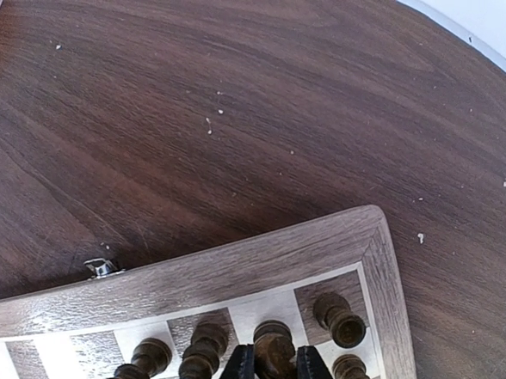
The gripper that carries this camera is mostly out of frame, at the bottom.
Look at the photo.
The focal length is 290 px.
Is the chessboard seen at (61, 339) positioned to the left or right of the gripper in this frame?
Left

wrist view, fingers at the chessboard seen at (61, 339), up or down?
Down

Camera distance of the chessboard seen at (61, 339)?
About 11.9 cm

